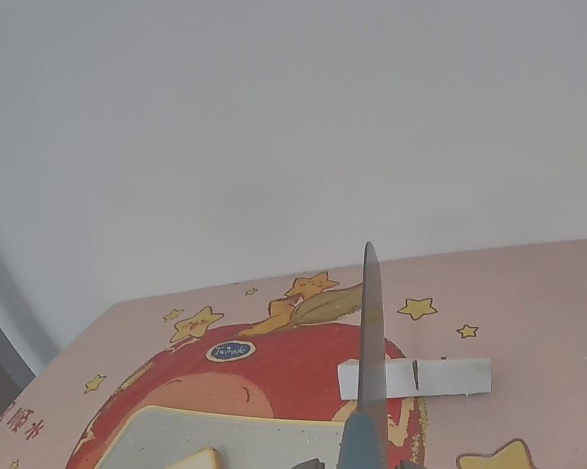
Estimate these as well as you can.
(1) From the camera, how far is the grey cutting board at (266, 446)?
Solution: 19.6 centimeters
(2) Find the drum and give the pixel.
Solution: not visible
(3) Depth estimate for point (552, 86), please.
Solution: 28.7 centimeters
